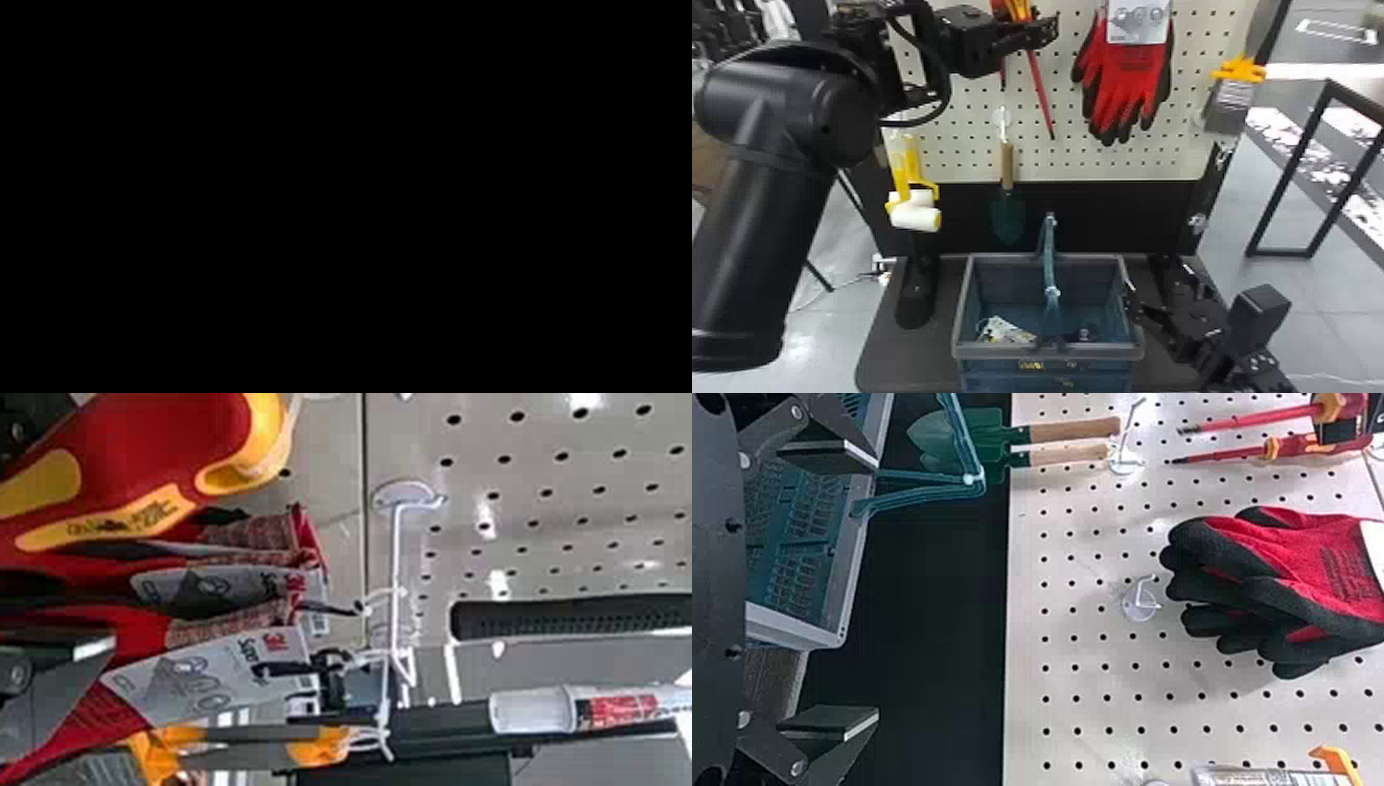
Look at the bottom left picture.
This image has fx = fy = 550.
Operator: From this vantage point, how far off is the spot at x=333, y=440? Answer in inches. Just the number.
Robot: 10.2
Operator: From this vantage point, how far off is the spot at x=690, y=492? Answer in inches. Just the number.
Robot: 12.1
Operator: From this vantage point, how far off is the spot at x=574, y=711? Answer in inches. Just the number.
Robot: 16.2
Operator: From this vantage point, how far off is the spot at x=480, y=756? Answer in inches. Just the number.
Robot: 78.3
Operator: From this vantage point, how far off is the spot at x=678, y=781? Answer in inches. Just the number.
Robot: 112.7
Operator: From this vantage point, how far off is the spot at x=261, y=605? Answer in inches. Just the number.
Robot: 9.8
